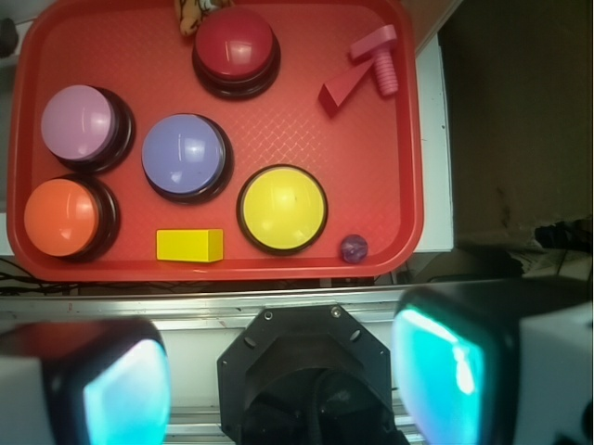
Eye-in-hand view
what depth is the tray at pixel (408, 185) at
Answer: 11.6 inches
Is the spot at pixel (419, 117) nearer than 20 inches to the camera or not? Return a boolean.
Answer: true
